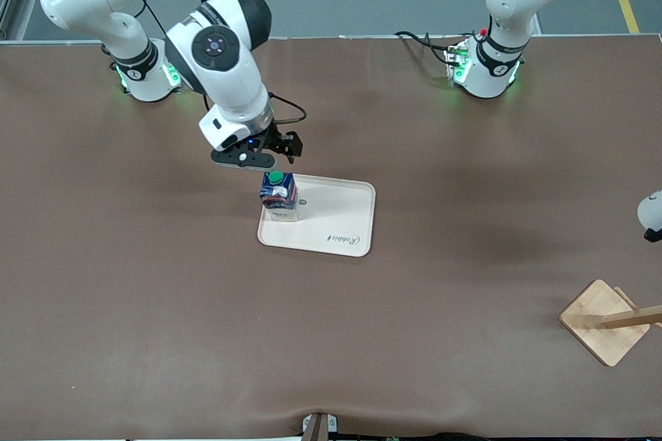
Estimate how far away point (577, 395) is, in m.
0.965
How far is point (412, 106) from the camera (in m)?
1.260
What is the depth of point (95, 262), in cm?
110.5
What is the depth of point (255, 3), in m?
0.620
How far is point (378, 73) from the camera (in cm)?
130.4
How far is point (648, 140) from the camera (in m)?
1.210
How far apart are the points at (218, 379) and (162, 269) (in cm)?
32.8
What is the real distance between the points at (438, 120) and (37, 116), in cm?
123.7
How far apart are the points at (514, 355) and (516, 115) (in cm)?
70.0
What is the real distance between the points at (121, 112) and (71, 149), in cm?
18.3
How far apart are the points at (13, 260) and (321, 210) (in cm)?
84.7
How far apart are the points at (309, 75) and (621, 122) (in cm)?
95.7
